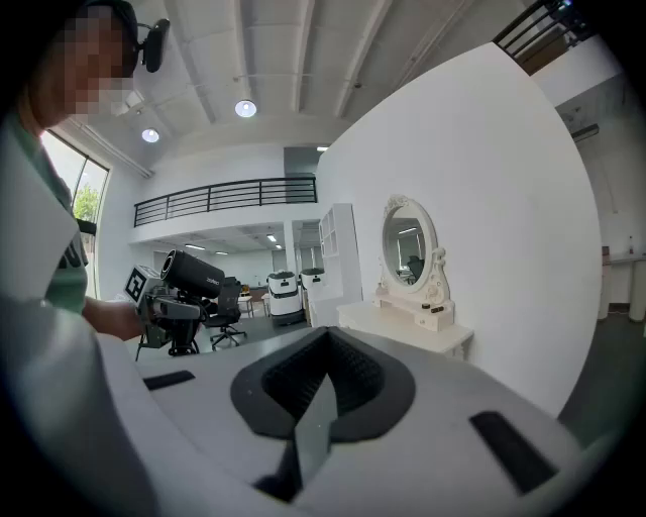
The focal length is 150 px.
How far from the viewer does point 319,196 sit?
12.177 feet

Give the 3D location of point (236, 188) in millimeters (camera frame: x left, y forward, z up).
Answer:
(2434, 3658, 1850)

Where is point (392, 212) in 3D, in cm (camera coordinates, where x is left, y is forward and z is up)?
(-52.9, 112.7, 34.0)

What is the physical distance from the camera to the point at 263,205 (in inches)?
147.85

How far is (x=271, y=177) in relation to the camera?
3.884 metres

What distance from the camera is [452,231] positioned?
672mm

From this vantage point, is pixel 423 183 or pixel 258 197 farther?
pixel 258 197

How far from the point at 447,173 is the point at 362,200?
1.047m

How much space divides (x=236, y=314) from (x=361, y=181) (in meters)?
2.749

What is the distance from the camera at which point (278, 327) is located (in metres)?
2.808

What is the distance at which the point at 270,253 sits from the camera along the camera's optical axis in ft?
17.568

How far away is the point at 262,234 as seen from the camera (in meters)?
4.304

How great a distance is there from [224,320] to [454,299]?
2853 millimetres

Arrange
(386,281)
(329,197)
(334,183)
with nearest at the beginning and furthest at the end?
(386,281) < (334,183) < (329,197)

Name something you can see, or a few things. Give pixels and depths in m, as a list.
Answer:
- dryer [190, 274]: 0.229 m

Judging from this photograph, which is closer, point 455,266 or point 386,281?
point 455,266

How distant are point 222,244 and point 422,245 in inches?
218.58

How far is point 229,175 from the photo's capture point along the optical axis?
11.958 feet
